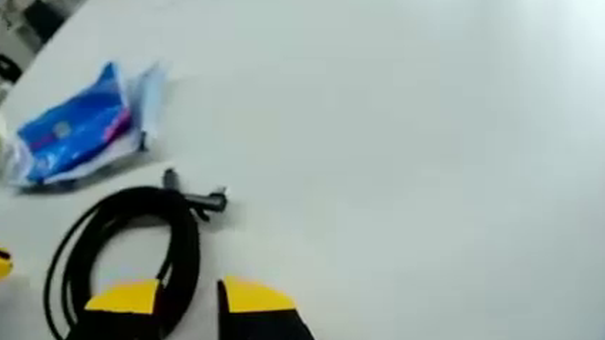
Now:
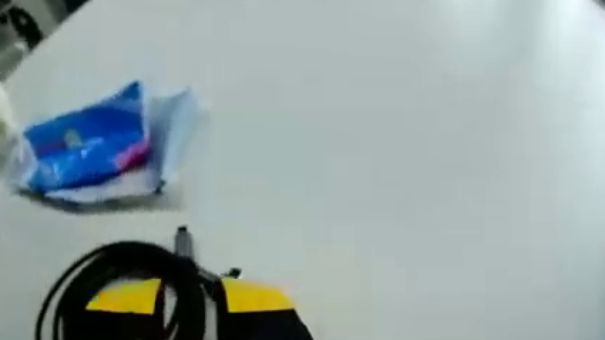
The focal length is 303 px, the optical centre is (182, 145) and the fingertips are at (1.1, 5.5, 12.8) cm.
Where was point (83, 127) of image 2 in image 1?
[70, 116]
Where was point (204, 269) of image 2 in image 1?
[192, 194]
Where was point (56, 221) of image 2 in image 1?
[56, 203]
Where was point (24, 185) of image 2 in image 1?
[23, 182]
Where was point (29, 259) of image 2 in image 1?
[34, 243]
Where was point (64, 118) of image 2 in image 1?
[52, 112]
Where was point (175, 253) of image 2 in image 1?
[164, 189]
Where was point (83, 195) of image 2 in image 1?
[77, 172]
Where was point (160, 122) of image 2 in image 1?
[136, 94]
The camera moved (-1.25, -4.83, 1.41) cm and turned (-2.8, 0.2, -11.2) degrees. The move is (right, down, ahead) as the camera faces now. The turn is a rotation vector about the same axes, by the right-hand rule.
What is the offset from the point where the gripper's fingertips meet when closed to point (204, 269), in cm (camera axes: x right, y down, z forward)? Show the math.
In image 1: (192, 194)
Lens distortion: too large to triangulate
Estimated depth ≈ 16.0 cm
Right of the camera ≈ 1.2 cm
Down from the camera ≈ 7.0 cm
From the fingertips = (right, down, depth) − fingertips = (1.2, 7.0, 16.0) − (1.1, 5.5, 12.8) = (0.1, 1.5, 3.2) cm
Between the fingers? no
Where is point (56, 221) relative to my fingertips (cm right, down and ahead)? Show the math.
In image 1: (56, 203)
Lens distortion: noticeable, but triangulation still works here
With the camera's turn undone = (56, 203) rotated by (2.8, -0.2, 11.2) degrees = (48, 162)
Disparity in y = 162 − 221 = -59 px
Pixels from centre = 162 − 145 = 17 px
Depth = (focal length × move down − pixels from centre × move ahead) ÷ disparity = (303 × (-4.83) − 17 × 1.41) ÷ (-59) = (-1463.49 − 23.97) ÷ (-59) = -1487.46 ÷ (-59) = 25.2 cm
Right of the camera ≈ -11.4 cm
Down from the camera ≈ 6.9 cm
From the fingertips = (right, down, depth) − fingertips = (-11.4, 6.9, 25.2) − (1.1, 5.5, 12.8) = (-12.5, 1.4, 12.4) cm
Between the fingers? no
